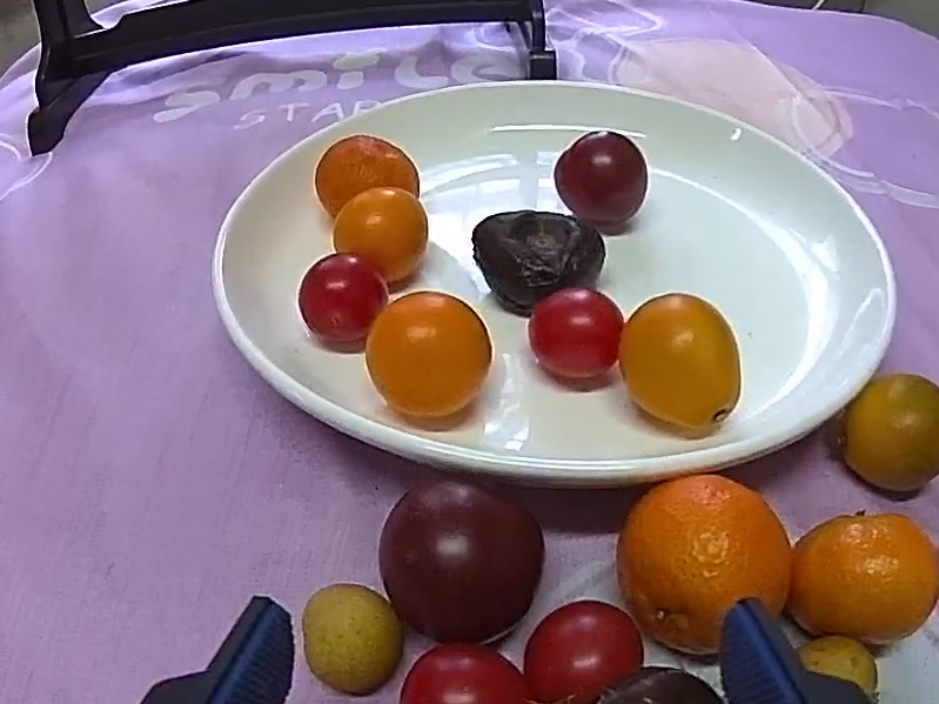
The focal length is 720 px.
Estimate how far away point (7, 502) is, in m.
0.201
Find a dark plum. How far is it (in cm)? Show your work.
Position in the image: (601, 178)
Opposite edges: (565, 149), (641, 207)
Span in pixels = √((641 − 565)² + (207 − 149)²) = 96 px
True span ≈ 3.9 cm
Distance from the camera = focal length × true span / span in pixels = 720 × 3.9 / 96 = 29.2 cm
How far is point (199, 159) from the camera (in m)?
0.341
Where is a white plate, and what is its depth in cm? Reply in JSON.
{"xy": [822, 242], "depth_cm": 27.5}
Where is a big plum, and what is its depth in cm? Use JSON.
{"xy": [460, 560], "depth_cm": 16.4}
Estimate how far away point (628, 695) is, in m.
0.141
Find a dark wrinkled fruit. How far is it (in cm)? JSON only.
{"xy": [536, 256], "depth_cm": 24.7}
